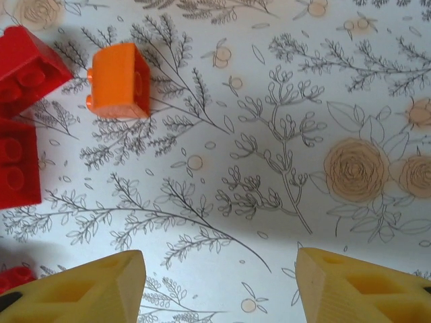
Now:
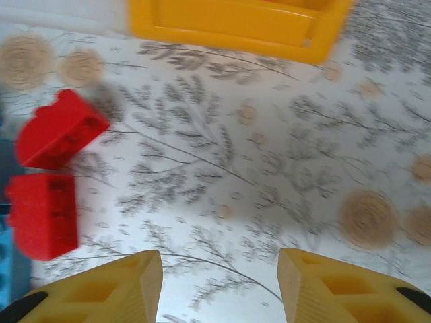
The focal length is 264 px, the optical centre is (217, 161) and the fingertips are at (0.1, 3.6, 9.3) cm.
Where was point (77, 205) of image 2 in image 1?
[38, 158]
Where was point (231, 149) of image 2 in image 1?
[205, 95]
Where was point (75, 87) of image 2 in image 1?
[33, 30]
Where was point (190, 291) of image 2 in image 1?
[161, 248]
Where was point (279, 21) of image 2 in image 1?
out of view
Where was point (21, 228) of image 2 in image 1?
out of view
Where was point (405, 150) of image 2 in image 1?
[400, 93]
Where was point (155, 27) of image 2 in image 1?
out of view
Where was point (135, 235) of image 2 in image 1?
[100, 190]
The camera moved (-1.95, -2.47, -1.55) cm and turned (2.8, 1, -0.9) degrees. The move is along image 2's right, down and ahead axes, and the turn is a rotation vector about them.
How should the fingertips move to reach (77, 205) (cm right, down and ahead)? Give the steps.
In image 1: (38, 158)
Lens distortion: small
Without the rotation = (38, 158) rotated by (-2.8, -1, 0.9) degrees = (31, 168)
Disparity in x = 31 − 77 = -46 px
Pixels from centre = 31 − 217 = -186 px
Depth = (focal length × move right − pixels from centre × move ahead) ÷ disparity = (264 × (-1.95) − (-186) × (-1.55)) ÷ (-46) = (-514.8 − 288.3) ÷ (-46) = -803.1 ÷ (-46) = 17.5 cm
Right of the camera = (x − centre x) × depth ÷ focal length = (77 − 217) × 17.5 ÷ 264 = -9.3 cm
Down from the camera = (y − centre y) × depth ÷ focal length = (205 − 161) × 17.5 ÷ 264 = 2.9 cm
From the fingertips = (right, down, depth) − fingertips = (-9.3, 2.9, 17.5) − (0.1, 3.6, 9.3) = (-9.4, -0.7, 8.2) cm
Is that point where the fingertips would close? no
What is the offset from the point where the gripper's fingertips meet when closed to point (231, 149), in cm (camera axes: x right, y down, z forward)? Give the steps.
In image 1: (205, 95)
Lens distortion: small
Without the rotation = (205, 95) rotated by (-2.8, -1, 0.9) degrees = (201, 108)
Disparity in y = 108 − 149 = -41 px
Pixels from centre = 108 − 161 = -53 px
Depth = (focal length × move down − pixels from centre × move ahead) ÷ disparity = (264 × (-2.47) − (-53) × (-1.55)) ÷ (-41) = (-652.08 − 82.15) ÷ (-41) = -734.23 ÷ (-41) = 17.9 cm
Right of the camera = (x − centre x) × depth ÷ focal length = (231 − 217) × 17.9 ÷ 264 = 0.9 cm
Down from the camera = (y − centre y) × depth ÷ focal length = (149 − 161) × 17.9 ÷ 264 = -0.8 cm
From the fingertips = (right, down, depth) − fingertips = (0.9, -0.8, 17.9) − (0.1, 3.6, 9.3) = (0.8, -4.4, 8.6) cm
Is that point where the fingertips would close? no
